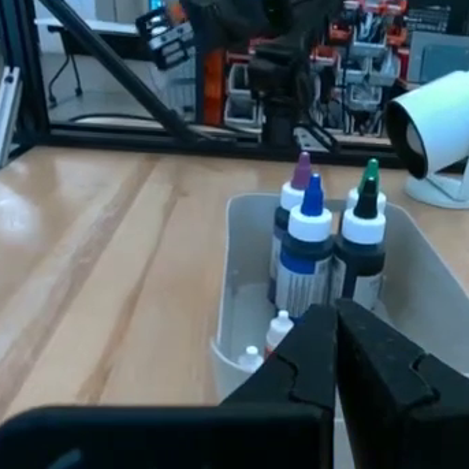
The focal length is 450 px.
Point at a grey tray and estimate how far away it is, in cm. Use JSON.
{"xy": [427, 306], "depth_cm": 29.7}
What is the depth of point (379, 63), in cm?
213.3
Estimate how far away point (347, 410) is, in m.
0.090
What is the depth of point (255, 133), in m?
0.732
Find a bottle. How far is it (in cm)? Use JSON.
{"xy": [308, 242], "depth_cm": 28.1}
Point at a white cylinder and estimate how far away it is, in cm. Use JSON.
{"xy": [435, 114], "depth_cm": 51.8}
